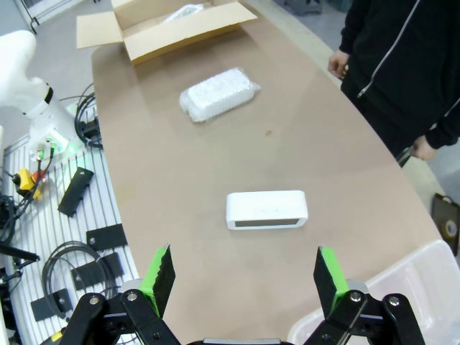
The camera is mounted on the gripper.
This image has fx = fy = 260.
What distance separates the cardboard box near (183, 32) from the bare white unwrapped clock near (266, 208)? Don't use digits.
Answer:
Nineteen inches
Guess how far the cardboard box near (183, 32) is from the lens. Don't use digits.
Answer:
Twenty-three inches
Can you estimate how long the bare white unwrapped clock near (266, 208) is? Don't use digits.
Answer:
Five inches
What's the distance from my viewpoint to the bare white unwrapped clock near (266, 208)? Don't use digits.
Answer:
Sixteen inches
